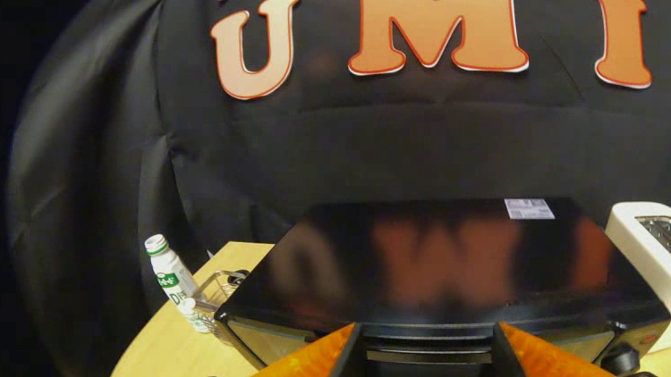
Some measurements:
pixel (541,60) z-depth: 45.8 centimeters
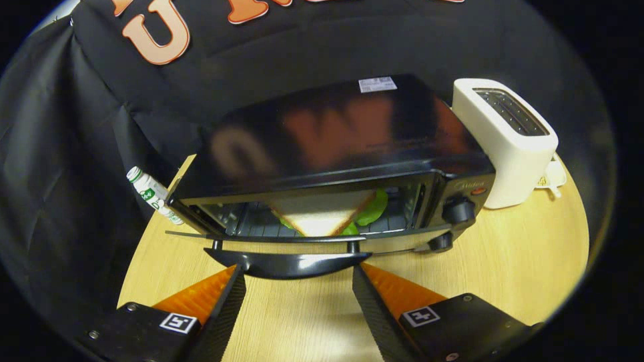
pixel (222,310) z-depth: 8.3 centimeters
